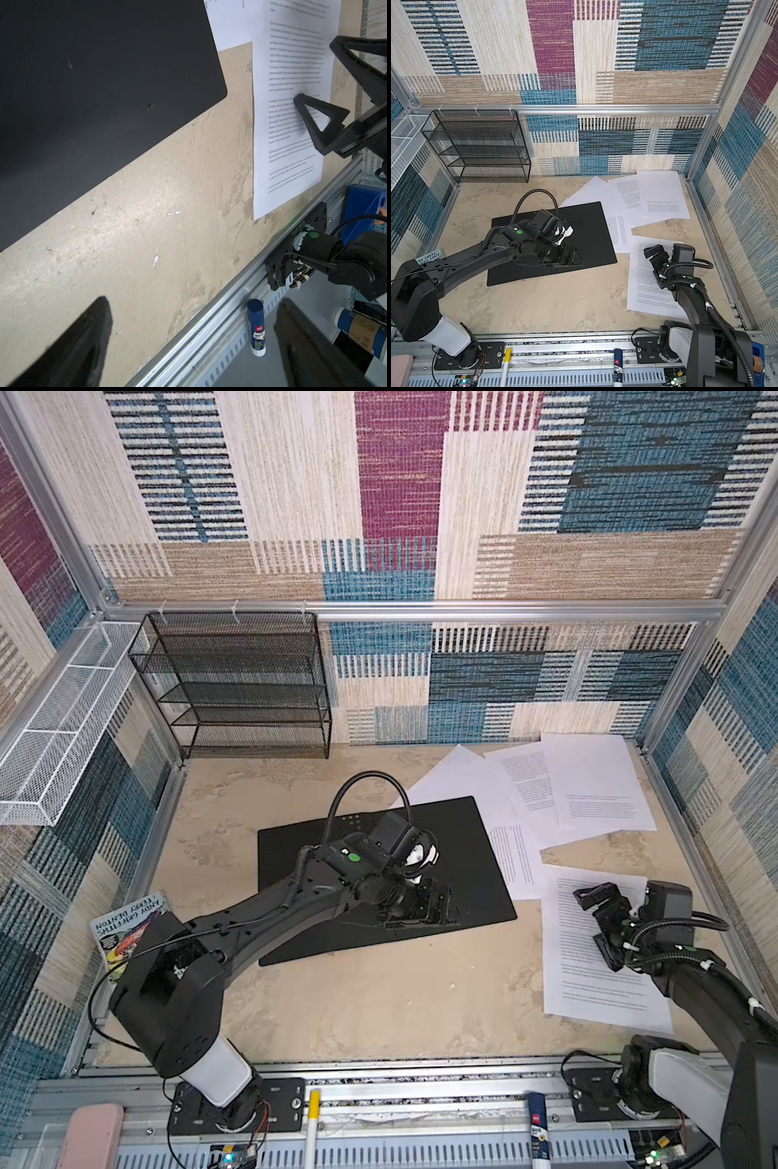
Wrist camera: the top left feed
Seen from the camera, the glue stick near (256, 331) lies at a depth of 344mm.
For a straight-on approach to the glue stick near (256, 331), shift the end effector 93mm to the right and 258mm down.
